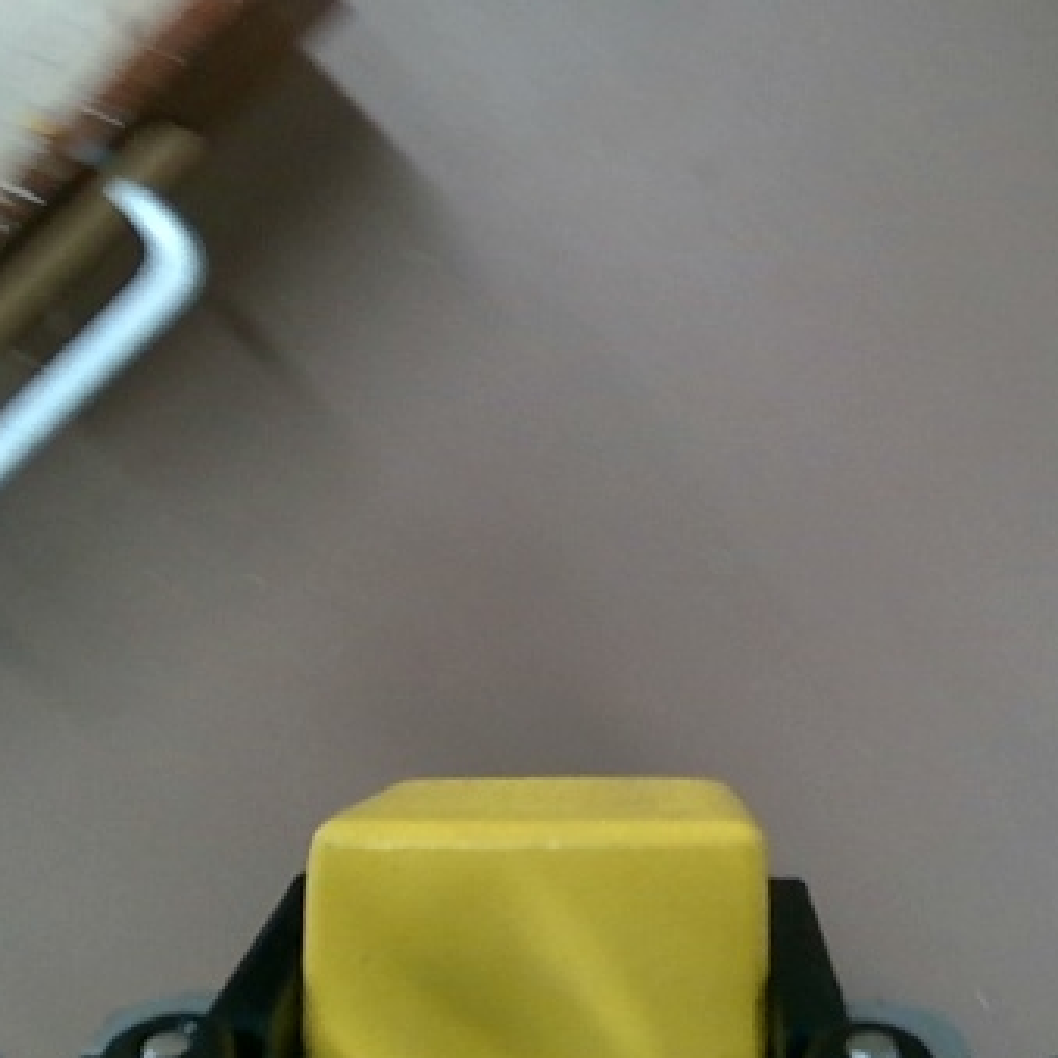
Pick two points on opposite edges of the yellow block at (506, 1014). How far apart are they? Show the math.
True span ≈ 4.9 cm
Edges: (307, 1014), (759, 1014)
Apparent span = 759 − 307 = 452 px
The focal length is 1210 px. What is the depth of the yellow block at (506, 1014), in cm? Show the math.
Depth = focal length × true span / apparent span = 1210 × 4.9 / 452 = 13.1 cm
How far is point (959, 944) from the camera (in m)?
0.534
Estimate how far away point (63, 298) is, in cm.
35.8
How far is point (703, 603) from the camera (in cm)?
51.2
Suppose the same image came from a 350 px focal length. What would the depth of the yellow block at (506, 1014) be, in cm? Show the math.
Depth = focal length × true span / apparent span = 350 × 4.9 / 452 = 3.8 cm
